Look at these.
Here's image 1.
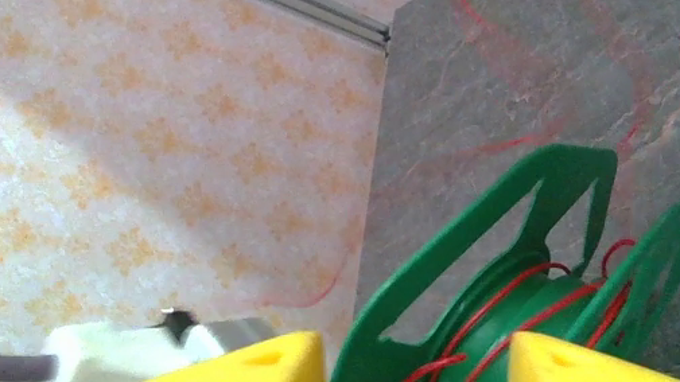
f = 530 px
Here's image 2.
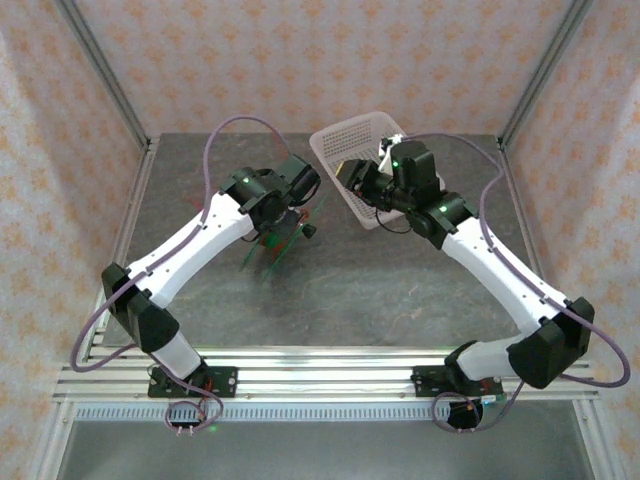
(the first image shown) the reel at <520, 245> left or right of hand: right
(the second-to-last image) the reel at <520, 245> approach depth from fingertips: 0.159 metres
